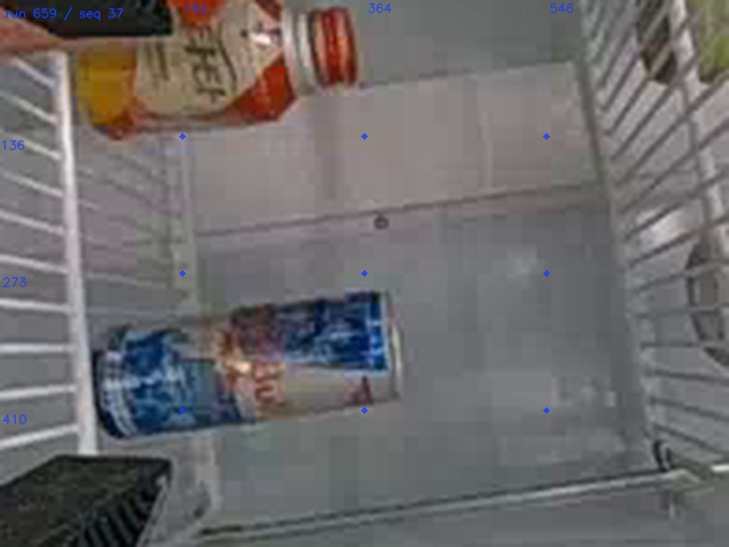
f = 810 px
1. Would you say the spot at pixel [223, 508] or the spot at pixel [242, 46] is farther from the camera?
the spot at pixel [223, 508]
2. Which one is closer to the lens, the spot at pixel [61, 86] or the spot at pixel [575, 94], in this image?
the spot at pixel [61, 86]
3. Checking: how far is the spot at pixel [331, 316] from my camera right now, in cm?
35.6 centimeters
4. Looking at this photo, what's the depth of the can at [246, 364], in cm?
35.4 centimeters
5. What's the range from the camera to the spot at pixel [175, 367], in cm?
35.9 centimeters
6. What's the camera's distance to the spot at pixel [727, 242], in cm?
32.6 centimeters
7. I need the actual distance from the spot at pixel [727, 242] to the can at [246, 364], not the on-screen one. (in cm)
21.2 centimeters
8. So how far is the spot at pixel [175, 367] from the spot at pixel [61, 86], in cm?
13.6 centimeters
